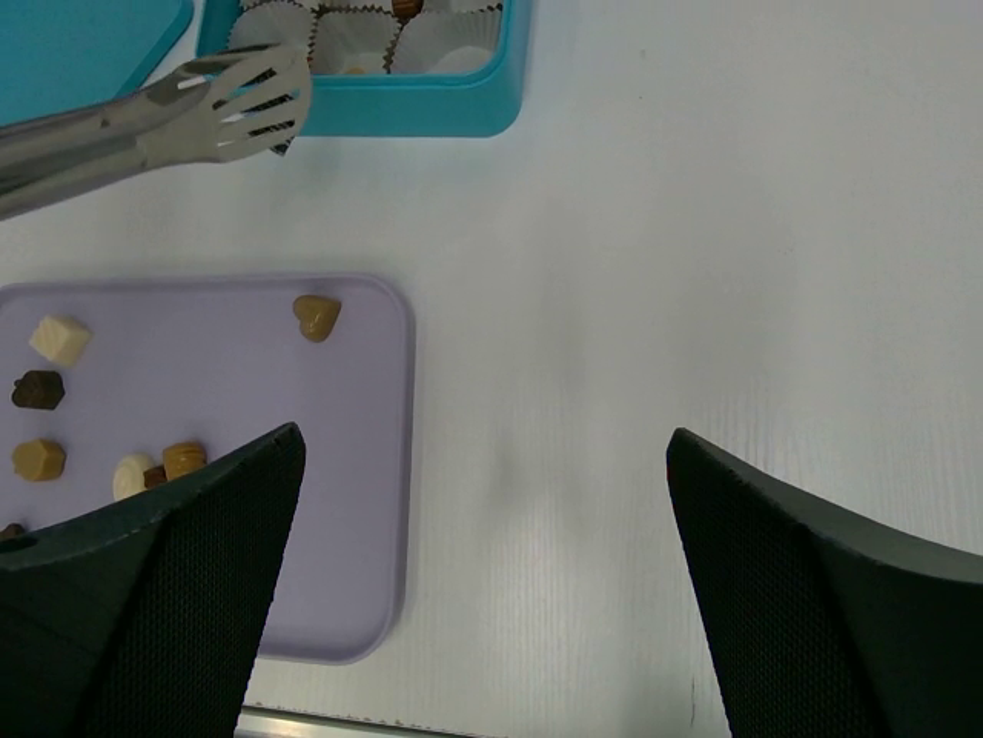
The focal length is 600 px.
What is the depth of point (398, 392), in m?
0.350
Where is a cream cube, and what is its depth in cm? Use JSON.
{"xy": [59, 339], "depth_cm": 37.8}
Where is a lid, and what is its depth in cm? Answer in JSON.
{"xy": [69, 53], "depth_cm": 42.9}
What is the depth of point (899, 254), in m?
0.315
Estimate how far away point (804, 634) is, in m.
0.084
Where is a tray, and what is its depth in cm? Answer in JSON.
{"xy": [206, 360], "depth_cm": 37.4}
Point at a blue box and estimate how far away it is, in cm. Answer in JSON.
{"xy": [476, 103], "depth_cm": 33.1}
